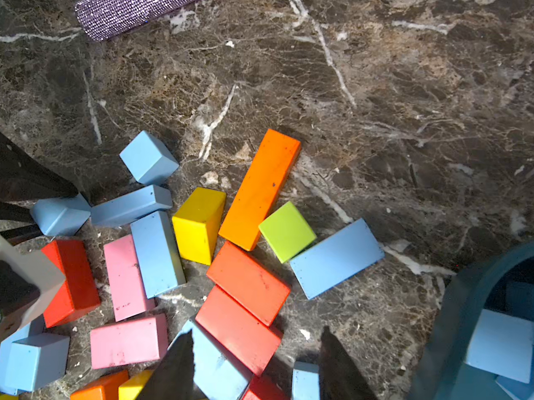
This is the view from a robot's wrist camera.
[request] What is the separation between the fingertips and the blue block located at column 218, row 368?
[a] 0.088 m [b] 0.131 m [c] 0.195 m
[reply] b
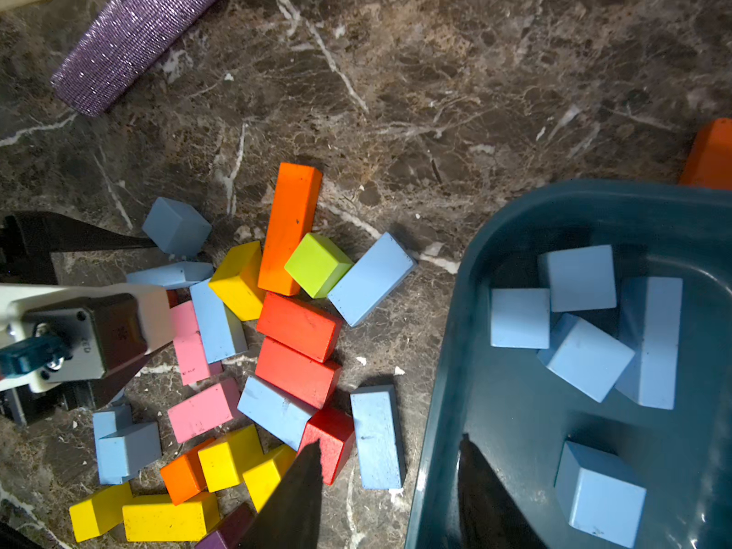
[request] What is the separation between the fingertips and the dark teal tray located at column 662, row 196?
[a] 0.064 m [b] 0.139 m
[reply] b
